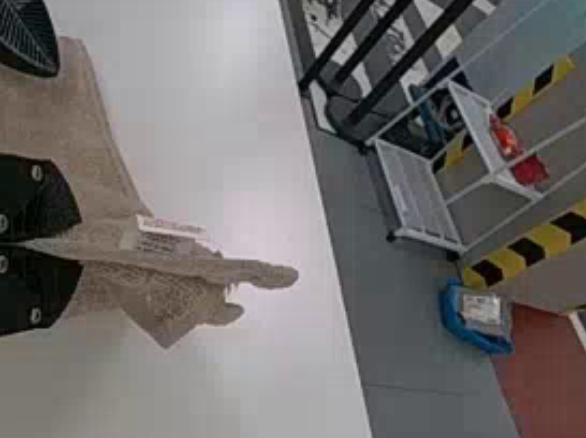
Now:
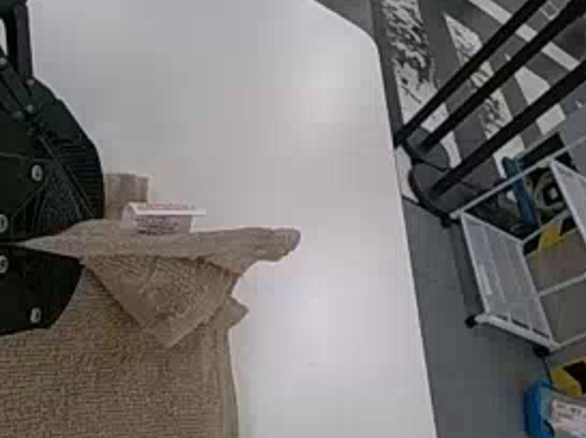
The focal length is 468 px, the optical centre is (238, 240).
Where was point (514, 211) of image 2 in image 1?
[422, 135]
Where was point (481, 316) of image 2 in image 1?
[399, 231]
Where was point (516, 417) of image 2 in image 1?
[434, 314]
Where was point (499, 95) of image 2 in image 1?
[400, 23]
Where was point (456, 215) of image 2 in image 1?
[370, 142]
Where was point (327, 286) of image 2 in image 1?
[240, 171]
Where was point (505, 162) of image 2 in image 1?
[411, 88]
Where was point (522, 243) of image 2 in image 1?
[431, 162]
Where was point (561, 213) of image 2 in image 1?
[461, 131]
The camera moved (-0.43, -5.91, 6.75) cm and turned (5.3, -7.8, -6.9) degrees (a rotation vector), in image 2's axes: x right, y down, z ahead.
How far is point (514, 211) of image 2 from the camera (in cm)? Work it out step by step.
Match in image 1: (422, 135)
Lens distortion: small
Corrected for the turn = (422, 135) rotated by (-5.3, 7.8, 6.9) degrees = (506, 202)
Disparity in y = 202 - 211 = -9 px, too small to triangulate
Depth by eye: about 242.2 cm
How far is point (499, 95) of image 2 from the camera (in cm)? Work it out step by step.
Match in image 1: (400, 23)
Lens distortion: small
Corrected for the turn = (400, 23) rotated by (-5.3, 7.8, 6.9) degrees = (491, 87)
Disparity in x = 491 - 499 = -8 px, too small to triangulate
Depth by eye: about 335.3 cm
